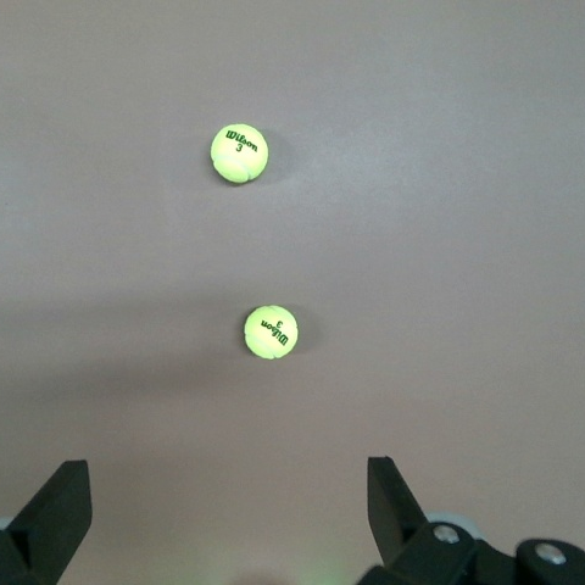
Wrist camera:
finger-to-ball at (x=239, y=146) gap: 44.8 cm
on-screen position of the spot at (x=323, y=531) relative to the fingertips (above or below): below
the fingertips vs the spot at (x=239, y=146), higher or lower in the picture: lower
